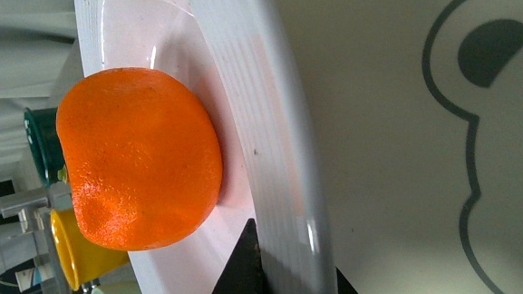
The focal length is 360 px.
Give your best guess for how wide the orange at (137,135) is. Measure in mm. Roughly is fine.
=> 55
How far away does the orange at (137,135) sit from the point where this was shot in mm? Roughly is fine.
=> 127
